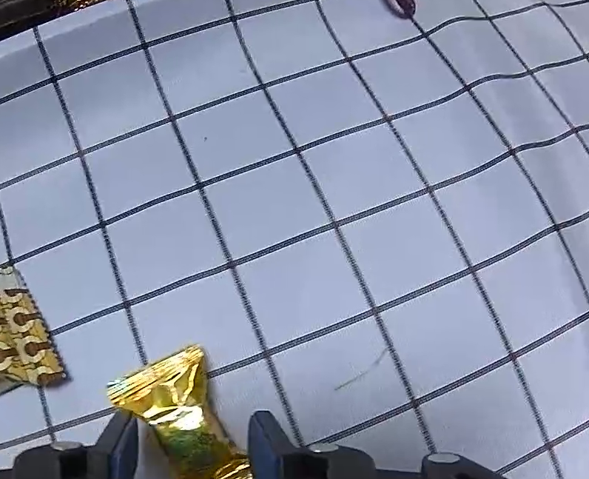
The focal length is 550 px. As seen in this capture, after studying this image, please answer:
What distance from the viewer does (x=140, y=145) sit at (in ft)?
0.696

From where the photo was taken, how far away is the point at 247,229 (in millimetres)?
198

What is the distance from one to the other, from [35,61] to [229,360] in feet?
0.462

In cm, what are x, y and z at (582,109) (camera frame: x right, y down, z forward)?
(13.2, -6.0, 22.1)

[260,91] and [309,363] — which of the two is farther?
[260,91]

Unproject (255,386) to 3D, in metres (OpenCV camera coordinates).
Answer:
(-0.012, 0.048, 0.177)

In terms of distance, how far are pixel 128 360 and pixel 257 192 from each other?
3.01 inches

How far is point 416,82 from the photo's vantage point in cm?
22.5

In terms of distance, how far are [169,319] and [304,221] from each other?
59 millimetres

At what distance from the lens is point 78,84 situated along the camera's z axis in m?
0.208

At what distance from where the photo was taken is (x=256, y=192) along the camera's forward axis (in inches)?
8.04

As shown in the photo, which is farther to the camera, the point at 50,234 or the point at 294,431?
the point at 50,234

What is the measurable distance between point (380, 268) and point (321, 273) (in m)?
0.021

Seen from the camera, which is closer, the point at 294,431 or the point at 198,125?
the point at 294,431

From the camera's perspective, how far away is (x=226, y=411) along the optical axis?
17.3 cm

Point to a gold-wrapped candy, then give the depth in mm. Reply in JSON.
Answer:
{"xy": [192, 438], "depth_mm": 154}

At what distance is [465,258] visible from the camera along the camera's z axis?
0.638 feet

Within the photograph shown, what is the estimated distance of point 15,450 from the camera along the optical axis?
16.5 centimetres
